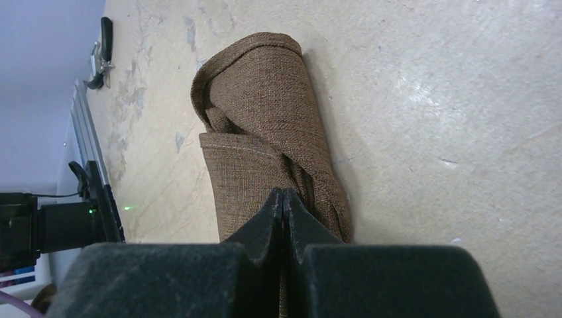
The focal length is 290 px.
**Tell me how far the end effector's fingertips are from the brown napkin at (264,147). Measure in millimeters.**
approx. 26 millimeters

